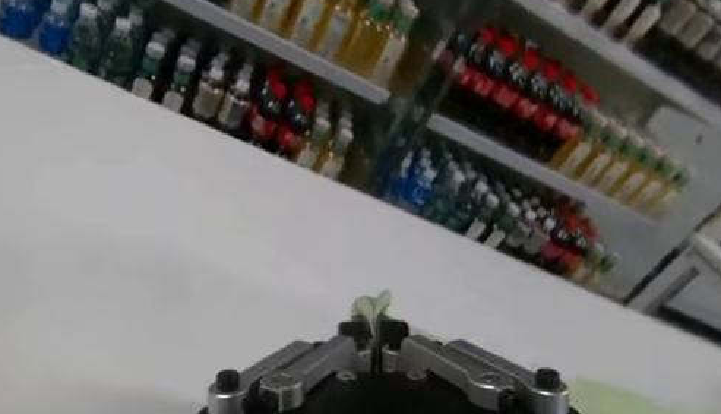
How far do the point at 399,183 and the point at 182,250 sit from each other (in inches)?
40.71

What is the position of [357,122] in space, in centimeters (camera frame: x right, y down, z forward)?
(-0.9, -23.3, 133.1)

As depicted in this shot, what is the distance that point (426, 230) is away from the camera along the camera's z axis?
0.53 m

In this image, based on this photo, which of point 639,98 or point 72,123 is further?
point 639,98

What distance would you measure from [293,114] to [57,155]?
0.90 metres

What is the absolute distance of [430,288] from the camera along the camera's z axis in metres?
0.45

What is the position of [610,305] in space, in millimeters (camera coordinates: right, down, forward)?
(322, 126, 630)

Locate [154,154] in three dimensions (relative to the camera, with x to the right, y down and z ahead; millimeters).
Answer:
(-170, -43, 392)

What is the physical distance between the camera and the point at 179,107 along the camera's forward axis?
1163 millimetres

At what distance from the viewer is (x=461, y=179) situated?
1.37 meters

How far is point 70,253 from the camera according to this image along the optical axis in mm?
288

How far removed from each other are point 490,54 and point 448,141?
0.36 meters

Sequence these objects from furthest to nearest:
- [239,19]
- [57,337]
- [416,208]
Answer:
[416,208], [239,19], [57,337]

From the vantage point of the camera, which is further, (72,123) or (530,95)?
(530,95)

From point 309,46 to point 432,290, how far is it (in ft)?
2.80

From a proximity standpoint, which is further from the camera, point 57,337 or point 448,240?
point 448,240

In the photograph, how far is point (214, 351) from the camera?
28.8 cm

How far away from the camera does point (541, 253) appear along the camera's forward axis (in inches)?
60.24

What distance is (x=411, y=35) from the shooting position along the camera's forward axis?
1188 mm

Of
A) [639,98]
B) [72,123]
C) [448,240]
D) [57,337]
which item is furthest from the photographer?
[639,98]

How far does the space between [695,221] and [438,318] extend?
1.38 m

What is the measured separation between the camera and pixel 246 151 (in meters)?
0.47

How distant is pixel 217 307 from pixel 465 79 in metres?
1.06
